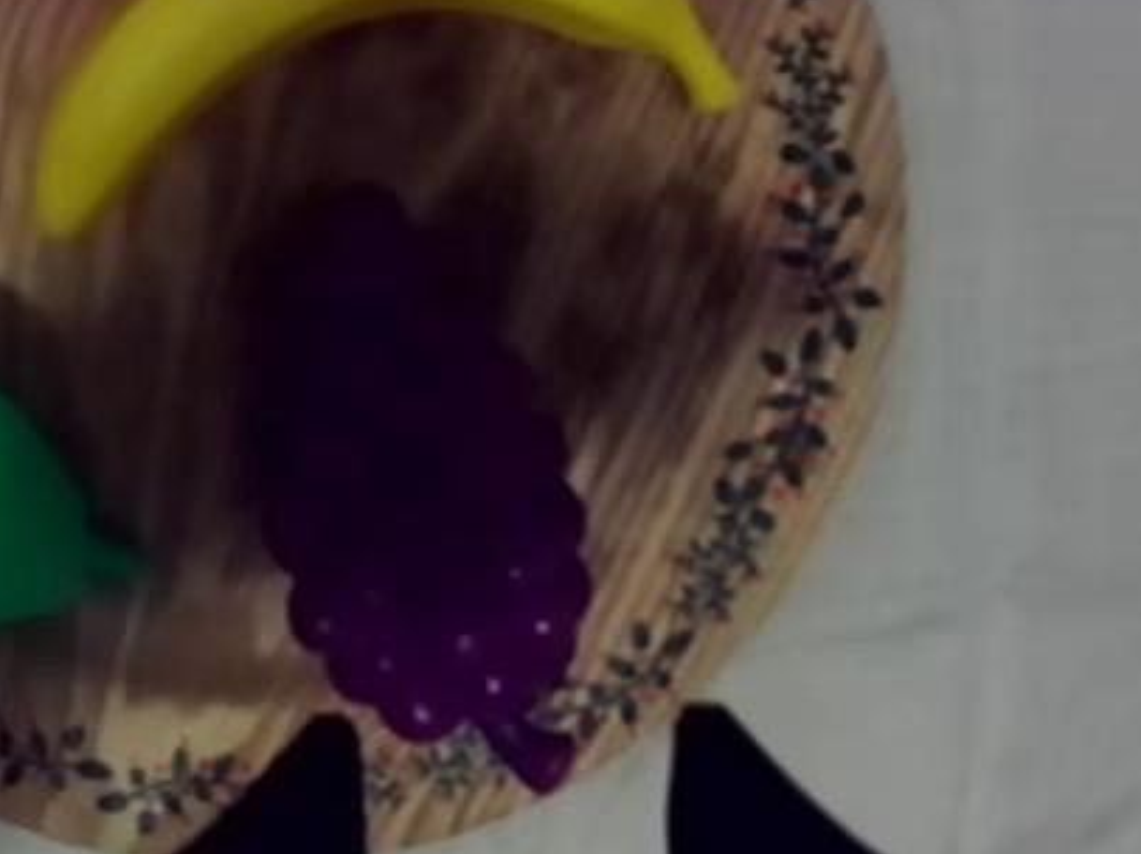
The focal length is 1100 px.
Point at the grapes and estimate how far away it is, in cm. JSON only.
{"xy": [414, 498], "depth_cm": 19.9}
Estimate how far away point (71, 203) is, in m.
0.19
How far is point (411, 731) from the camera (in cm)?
21.6
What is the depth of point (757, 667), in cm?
28.2
